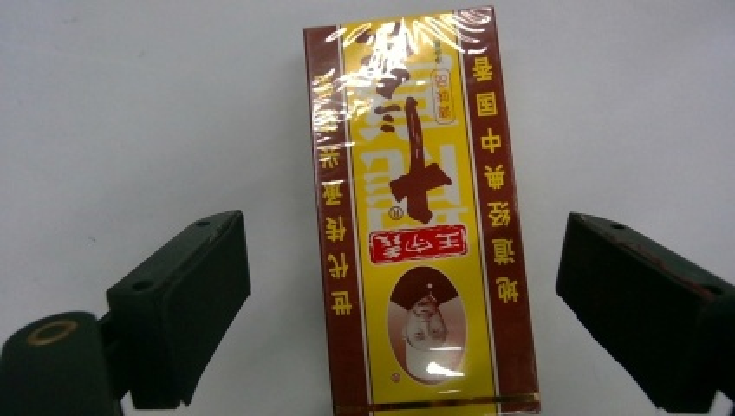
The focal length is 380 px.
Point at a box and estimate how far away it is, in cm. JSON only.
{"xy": [430, 342], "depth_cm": 10.9}
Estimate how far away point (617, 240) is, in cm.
7.8
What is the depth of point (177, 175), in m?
0.144
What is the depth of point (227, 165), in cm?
14.2
